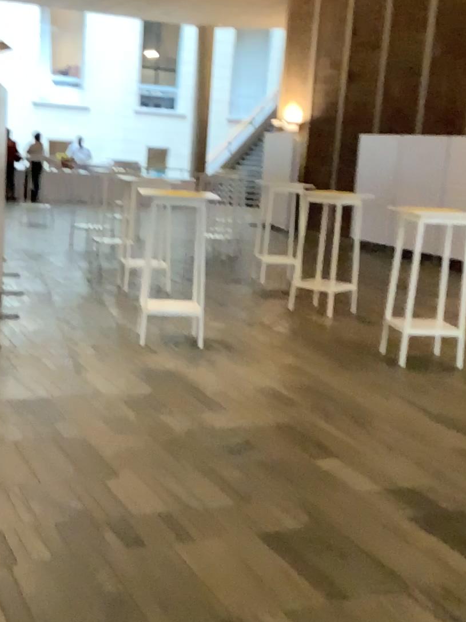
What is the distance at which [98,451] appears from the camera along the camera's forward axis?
15.1 ft

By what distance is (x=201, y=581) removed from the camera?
330cm

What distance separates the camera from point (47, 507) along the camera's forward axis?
3.84 m

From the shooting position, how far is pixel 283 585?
332 cm

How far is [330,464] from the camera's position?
468 centimetres

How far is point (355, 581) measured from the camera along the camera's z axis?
3394 mm
